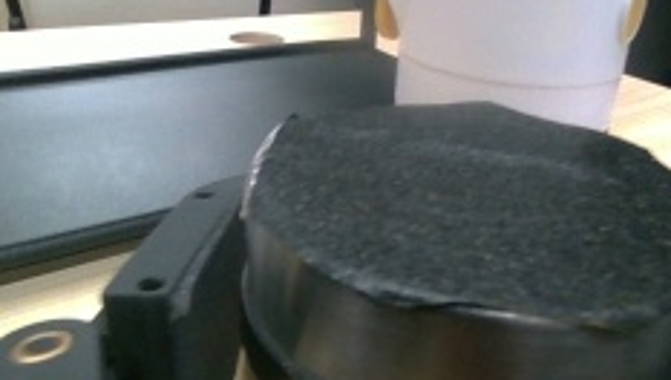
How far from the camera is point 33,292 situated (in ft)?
0.74

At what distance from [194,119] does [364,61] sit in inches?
7.33

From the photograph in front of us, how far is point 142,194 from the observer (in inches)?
11.18

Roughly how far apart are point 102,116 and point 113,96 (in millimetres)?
37

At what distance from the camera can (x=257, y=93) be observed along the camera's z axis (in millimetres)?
419

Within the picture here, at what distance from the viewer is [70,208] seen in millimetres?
268

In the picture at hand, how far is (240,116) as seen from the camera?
37.6cm

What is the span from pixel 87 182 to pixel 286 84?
0.18 meters

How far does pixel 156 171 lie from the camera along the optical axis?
0.30 m

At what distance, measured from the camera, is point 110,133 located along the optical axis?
345 mm

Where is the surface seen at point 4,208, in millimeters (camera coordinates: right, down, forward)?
(-135, 8, 266)

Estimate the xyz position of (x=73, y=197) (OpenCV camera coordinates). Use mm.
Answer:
(-113, 3, 279)

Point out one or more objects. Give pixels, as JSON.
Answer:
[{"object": "white lid", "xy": [511, 12]}, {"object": "black lid", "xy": [482, 211]}]

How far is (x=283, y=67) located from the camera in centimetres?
48.0
